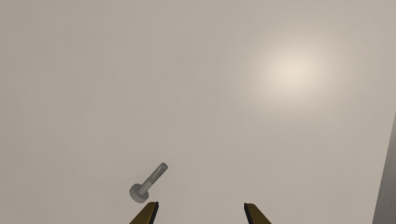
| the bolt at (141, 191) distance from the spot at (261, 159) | 9.0 cm. |
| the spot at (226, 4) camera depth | 13.3 cm. |
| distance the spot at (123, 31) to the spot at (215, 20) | 6.3 cm. |
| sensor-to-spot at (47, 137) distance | 14.8 cm. |
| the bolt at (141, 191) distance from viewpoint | 14.2 cm. |
